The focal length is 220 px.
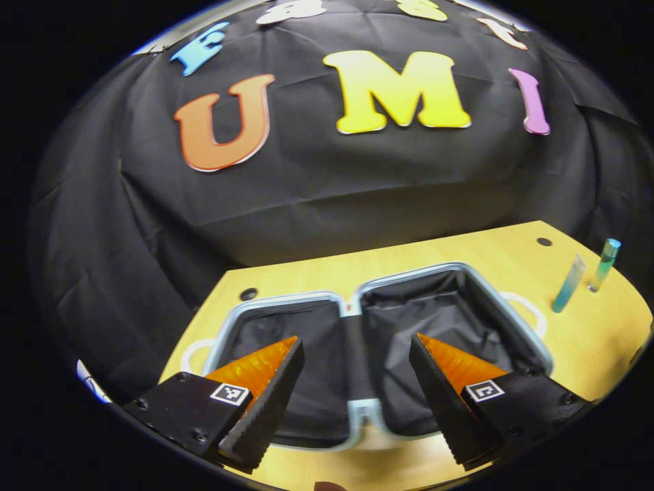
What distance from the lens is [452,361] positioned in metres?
0.09

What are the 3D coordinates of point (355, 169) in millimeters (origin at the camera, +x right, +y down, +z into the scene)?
(63, -201, 476)

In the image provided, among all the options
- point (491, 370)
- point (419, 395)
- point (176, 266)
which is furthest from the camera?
point (176, 266)

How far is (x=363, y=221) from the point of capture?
54.2 cm

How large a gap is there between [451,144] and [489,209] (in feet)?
0.80

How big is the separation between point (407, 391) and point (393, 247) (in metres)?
0.43

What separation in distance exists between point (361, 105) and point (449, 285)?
474 millimetres

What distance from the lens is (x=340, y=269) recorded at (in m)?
0.53

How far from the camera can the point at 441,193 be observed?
480mm

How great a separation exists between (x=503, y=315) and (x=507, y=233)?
0.42m

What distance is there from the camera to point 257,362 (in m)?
0.10

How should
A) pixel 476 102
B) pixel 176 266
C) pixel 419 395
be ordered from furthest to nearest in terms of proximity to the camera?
pixel 176 266 > pixel 476 102 > pixel 419 395

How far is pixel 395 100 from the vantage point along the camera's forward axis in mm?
382

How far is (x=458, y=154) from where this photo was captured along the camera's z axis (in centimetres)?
42.4

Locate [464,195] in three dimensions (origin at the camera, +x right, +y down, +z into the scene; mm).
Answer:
(357, -154, 476)

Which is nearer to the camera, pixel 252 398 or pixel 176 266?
pixel 252 398

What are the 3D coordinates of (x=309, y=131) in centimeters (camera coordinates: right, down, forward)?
(-5.0, -30.2, 44.7)

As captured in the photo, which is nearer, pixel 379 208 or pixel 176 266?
pixel 379 208

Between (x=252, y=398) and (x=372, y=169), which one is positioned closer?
(x=252, y=398)

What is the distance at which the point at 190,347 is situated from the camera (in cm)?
34.8

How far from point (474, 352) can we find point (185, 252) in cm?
80.3

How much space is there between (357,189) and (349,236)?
0.473 ft

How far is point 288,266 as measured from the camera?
593mm
